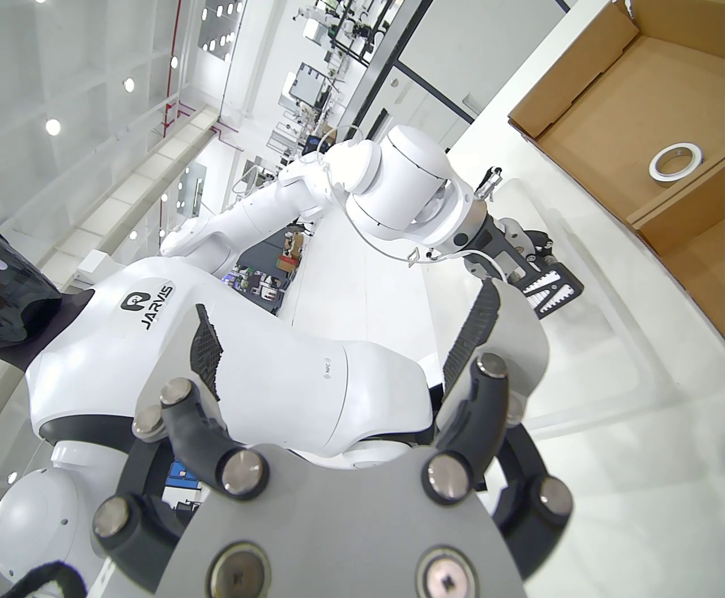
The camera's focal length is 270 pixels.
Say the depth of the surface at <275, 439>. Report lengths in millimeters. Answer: 430 mm
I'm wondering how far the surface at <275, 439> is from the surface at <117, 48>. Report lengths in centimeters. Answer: 587.2 cm
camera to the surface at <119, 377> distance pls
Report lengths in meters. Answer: 0.310 m
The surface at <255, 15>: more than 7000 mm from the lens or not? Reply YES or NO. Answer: NO
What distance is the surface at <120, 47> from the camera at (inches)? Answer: 142.6 in
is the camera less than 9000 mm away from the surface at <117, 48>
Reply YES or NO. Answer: YES
